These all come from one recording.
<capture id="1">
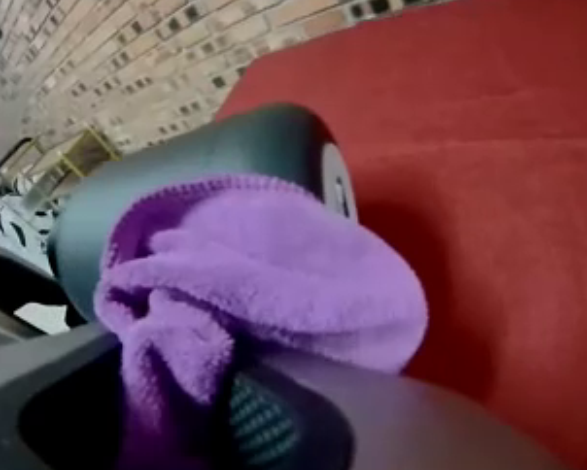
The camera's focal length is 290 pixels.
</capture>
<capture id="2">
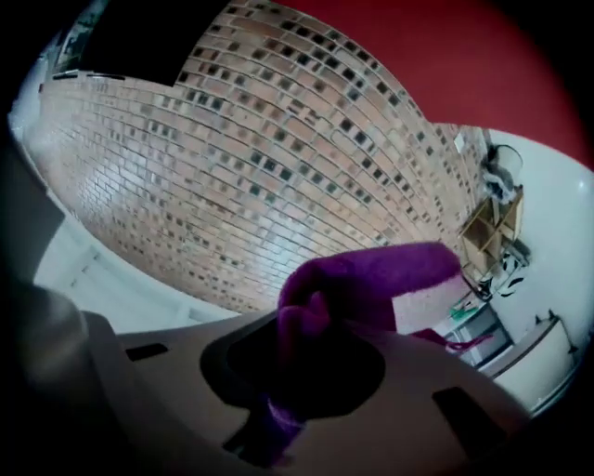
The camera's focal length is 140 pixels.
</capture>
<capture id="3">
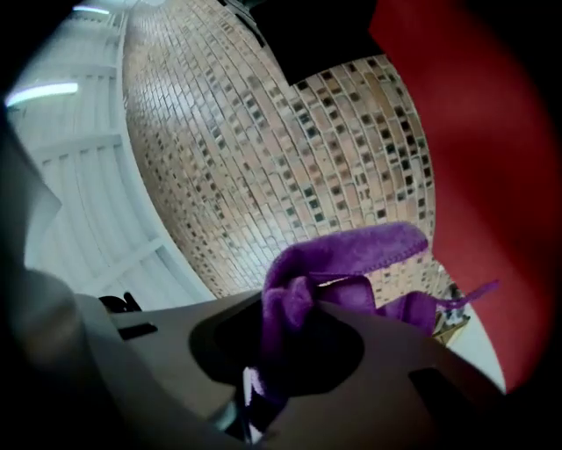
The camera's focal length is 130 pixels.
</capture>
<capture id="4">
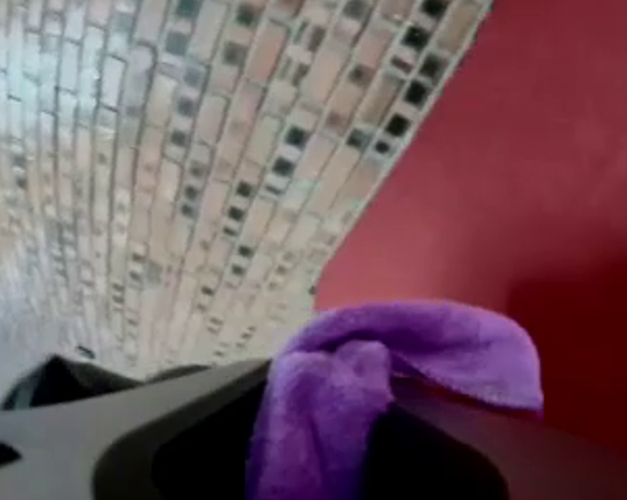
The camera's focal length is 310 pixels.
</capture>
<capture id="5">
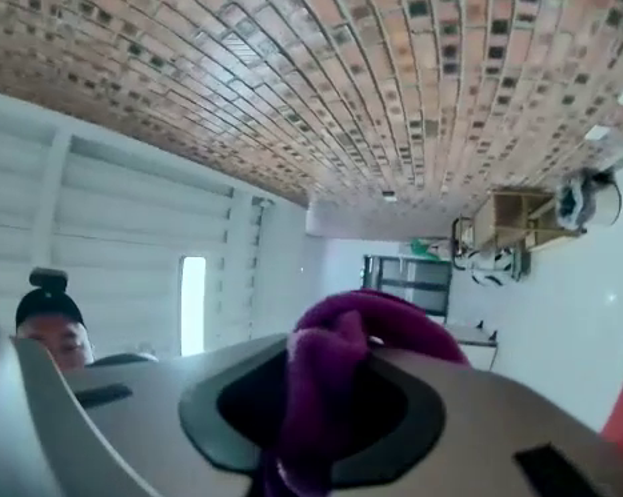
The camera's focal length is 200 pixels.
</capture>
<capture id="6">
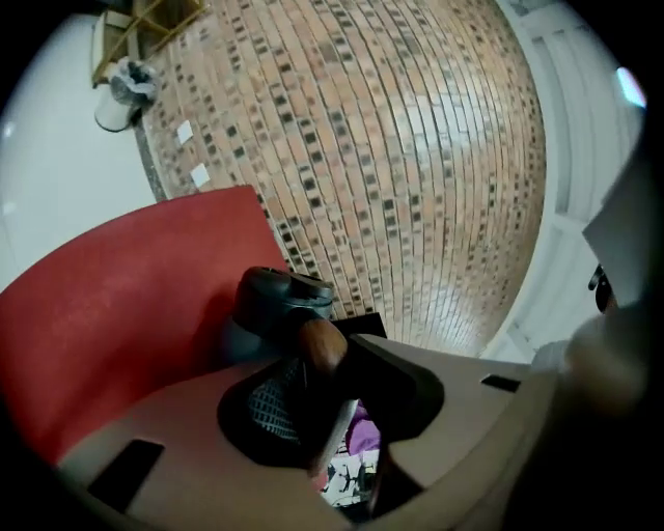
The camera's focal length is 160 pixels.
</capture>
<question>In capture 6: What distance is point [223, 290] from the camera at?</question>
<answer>22.7 cm</answer>
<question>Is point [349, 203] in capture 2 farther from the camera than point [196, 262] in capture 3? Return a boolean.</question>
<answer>false</answer>
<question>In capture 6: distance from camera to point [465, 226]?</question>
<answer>64.6 cm</answer>
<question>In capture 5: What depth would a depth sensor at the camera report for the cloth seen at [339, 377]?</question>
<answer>8.5 cm</answer>
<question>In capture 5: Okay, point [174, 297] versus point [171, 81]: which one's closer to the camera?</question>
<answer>point [171, 81]</answer>
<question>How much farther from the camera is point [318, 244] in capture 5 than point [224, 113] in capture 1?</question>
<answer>519.8 cm</answer>
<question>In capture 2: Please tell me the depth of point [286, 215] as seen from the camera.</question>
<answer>65.9 cm</answer>
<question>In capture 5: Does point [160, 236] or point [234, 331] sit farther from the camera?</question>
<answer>point [234, 331]</answer>
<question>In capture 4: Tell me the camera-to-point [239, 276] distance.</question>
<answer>90.4 cm</answer>
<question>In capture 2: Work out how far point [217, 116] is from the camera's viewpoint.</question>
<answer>39.8 cm</answer>
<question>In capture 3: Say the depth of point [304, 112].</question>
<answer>47.5 cm</answer>
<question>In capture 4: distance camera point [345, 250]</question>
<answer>46.3 cm</answer>
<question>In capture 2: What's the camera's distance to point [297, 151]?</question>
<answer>50.1 cm</answer>
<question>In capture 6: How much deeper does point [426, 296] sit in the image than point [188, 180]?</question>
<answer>30.6 cm</answer>
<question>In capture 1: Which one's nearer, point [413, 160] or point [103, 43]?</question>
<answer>point [413, 160]</answer>
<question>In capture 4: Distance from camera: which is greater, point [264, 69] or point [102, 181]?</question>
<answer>point [102, 181]</answer>
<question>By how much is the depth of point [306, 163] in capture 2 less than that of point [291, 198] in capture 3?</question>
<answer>11.7 cm</answer>
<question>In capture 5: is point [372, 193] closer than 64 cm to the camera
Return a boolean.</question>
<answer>false</answer>
